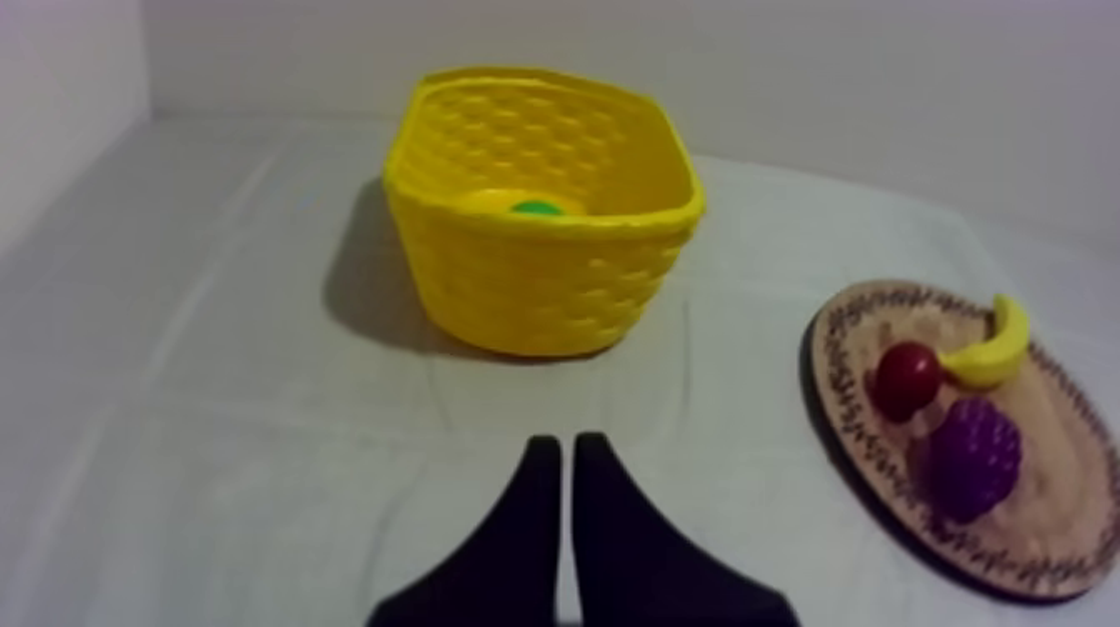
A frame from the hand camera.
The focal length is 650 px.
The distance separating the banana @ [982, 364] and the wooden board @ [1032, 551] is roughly 0.165 m.
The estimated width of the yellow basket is 0.172 m.
